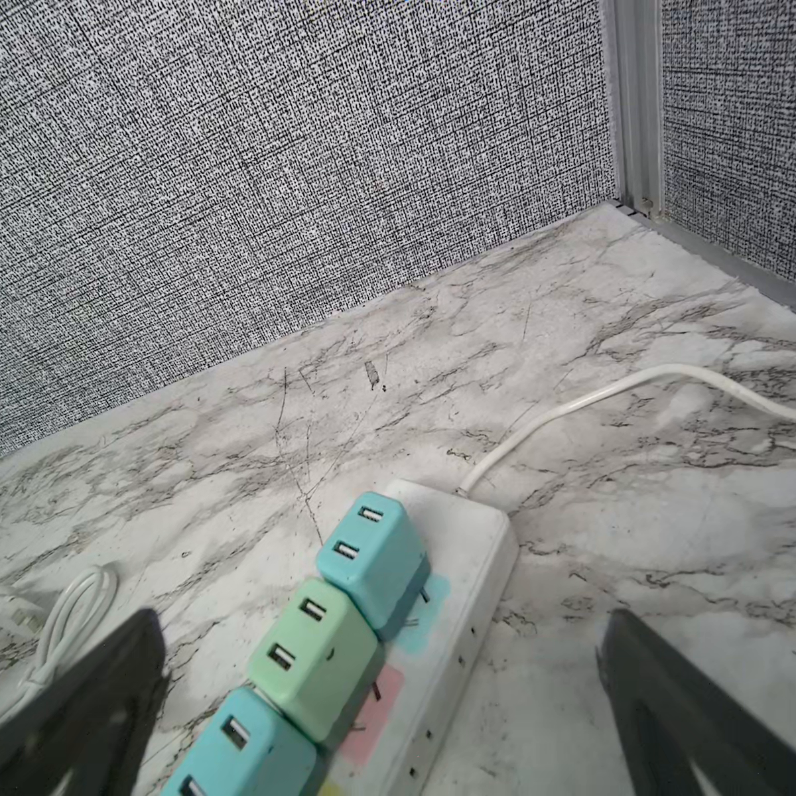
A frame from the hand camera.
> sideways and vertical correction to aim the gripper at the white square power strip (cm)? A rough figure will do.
Left: 0 centimetres / down: 11 centimetres
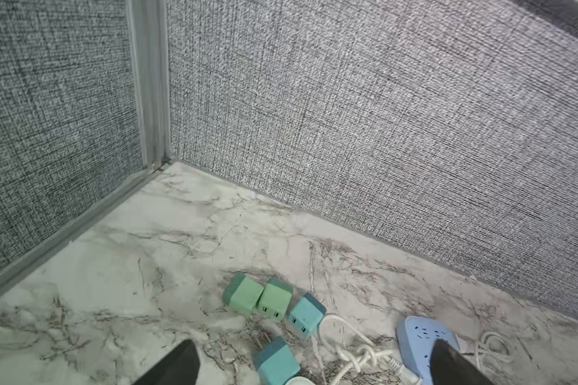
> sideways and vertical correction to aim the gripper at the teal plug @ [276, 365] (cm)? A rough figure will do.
Left: 4 centimetres / down: 18 centimetres
